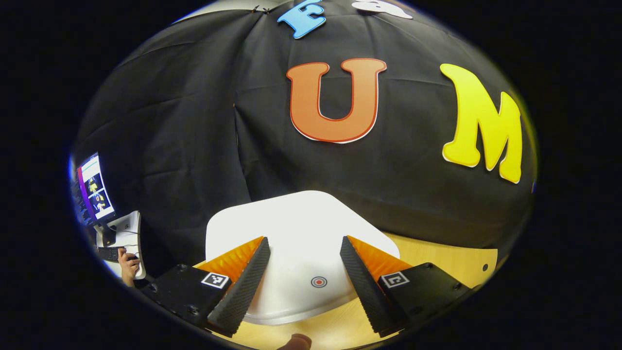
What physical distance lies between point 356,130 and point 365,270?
0.35m

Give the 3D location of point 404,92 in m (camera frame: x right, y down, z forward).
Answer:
(0.218, -0.225, 0.258)

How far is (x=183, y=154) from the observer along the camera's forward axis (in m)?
0.48

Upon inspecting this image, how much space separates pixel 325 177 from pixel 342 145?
0.12 m

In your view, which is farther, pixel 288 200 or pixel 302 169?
pixel 302 169

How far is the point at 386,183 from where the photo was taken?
0.36 m

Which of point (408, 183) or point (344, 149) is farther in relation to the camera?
point (344, 149)

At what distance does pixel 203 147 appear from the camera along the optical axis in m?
0.53

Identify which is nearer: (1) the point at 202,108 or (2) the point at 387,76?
(2) the point at 387,76

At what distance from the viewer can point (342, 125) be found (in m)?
0.38

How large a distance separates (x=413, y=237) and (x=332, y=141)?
0.46 meters

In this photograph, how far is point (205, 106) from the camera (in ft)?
1.50

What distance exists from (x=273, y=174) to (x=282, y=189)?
0.08m

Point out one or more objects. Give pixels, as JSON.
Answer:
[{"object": "white lid", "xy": [296, 243]}, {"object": "monitor", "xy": [92, 189]}]

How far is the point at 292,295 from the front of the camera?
99 millimetres

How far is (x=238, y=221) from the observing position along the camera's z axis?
0.19m

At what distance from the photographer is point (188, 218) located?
1.894 feet

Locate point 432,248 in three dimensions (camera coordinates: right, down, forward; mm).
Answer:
(428, 278, 362)
